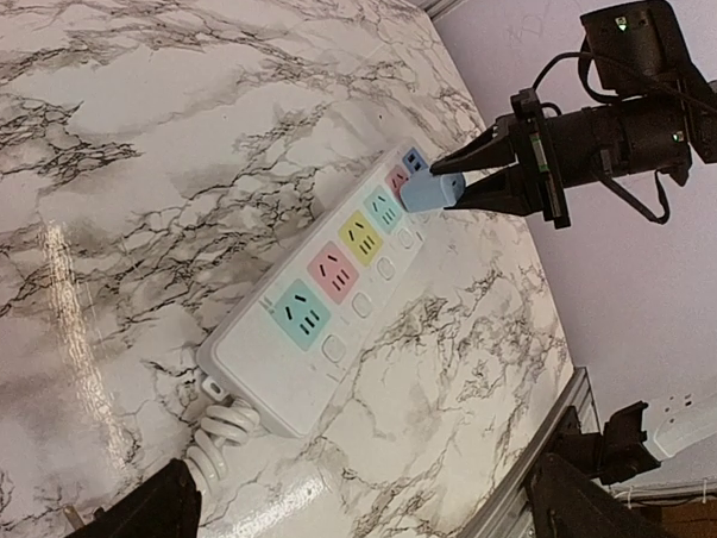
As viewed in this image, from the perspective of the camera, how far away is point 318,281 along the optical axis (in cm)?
26.0

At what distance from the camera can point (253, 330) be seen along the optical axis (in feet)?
0.717

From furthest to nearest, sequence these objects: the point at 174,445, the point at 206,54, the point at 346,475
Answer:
the point at 206,54
the point at 346,475
the point at 174,445

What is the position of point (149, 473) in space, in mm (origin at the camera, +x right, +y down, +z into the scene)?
(-115, 111, 180)

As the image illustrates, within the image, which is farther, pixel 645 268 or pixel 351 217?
pixel 645 268

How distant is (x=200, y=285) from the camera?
9.32 inches

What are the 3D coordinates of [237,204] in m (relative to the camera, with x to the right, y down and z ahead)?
(-0.085, -0.046, 0.271)

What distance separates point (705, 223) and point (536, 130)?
450 mm

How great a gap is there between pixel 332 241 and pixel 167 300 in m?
0.118

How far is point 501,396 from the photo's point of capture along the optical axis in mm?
421

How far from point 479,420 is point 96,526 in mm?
384

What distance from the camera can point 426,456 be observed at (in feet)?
1.042

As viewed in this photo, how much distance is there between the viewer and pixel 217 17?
306 mm

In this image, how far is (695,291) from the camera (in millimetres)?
477

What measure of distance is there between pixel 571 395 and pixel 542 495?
1.884ft

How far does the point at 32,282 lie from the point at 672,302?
75.8cm

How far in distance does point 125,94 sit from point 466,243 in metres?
0.381

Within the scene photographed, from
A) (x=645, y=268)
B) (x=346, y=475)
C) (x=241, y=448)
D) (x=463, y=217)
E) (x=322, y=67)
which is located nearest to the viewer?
(x=241, y=448)

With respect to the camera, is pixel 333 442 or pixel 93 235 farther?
pixel 333 442

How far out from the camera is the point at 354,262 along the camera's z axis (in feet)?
0.941

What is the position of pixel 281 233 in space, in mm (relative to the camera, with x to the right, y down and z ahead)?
(-56, -26, 289)

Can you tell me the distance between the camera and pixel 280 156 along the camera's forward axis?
31.0 centimetres

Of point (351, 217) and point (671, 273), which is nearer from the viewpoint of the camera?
point (351, 217)
